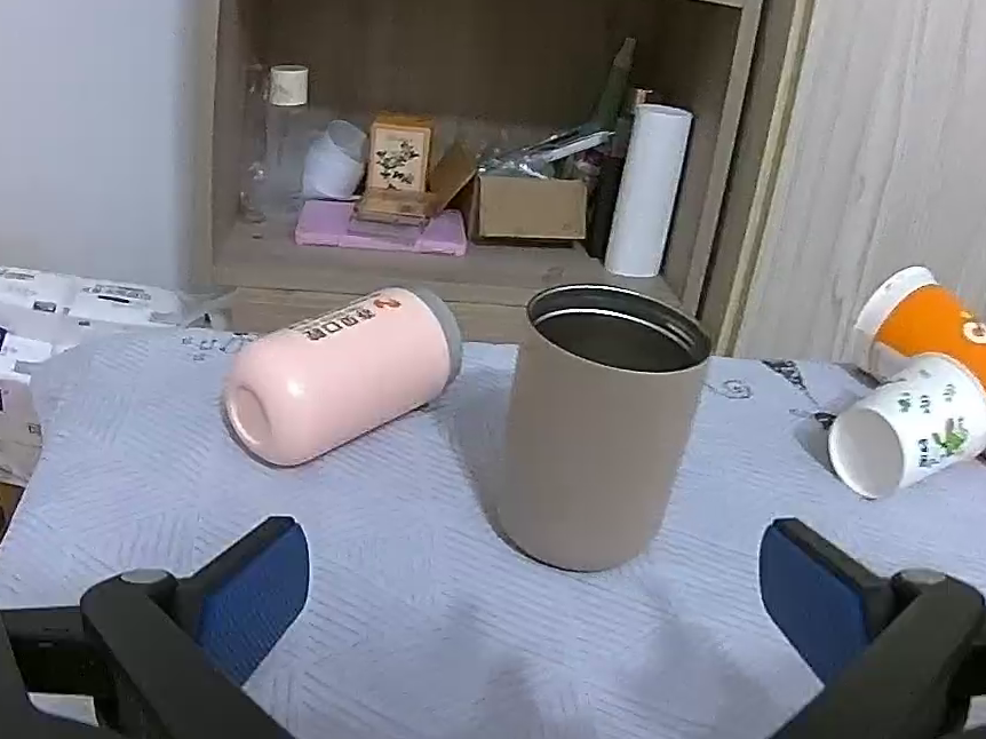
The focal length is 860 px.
[request] Can you tell me if the pink tumbler is too wide for a gripper that opens to 9 cm?
[reply] No.
[request] To get to the taupe steel-lined cup @ column 613, row 365 in this view, which way must the orange paper cup @ column 912, row 314 slide, left or right?
[reply] Left.
[request] would the orange paper cup @ column 912, row 314 travel farther from the camera or closer to it on its way to the taupe steel-lined cup @ column 613, row 365?
[reply] Closer.
[request] Is the width of the taupe steel-lined cup @ column 613, row 365 greater than 10 cm?
[reply] No.
[request] If the pink tumbler were picked up and set down at the orange paper cup @ column 912, row 314, which way would it have moved across the image: left or right?
[reply] Right.
